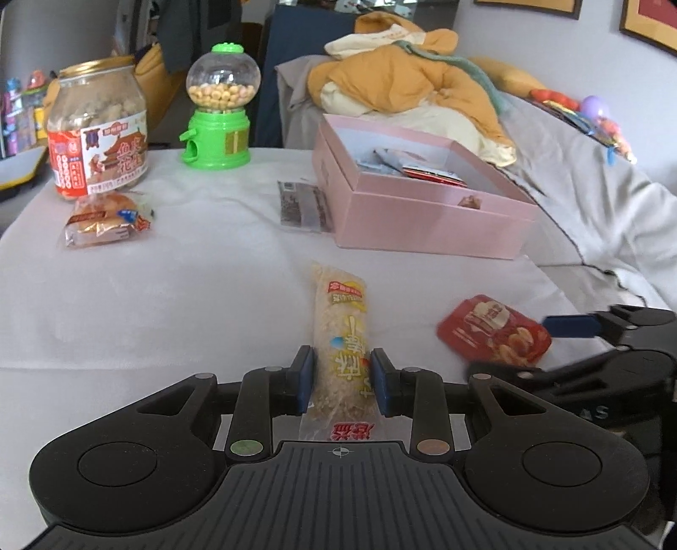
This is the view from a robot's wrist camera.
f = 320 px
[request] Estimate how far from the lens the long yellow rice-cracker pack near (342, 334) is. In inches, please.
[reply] 5.7 inches
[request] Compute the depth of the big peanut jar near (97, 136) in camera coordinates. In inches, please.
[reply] 8.1 inches
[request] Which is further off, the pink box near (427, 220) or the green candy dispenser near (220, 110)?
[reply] the green candy dispenser
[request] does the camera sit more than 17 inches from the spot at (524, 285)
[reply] no
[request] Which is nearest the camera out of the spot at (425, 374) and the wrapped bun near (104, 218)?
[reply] the spot at (425, 374)
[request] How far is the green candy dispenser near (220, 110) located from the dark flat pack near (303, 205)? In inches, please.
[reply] 6.4 inches
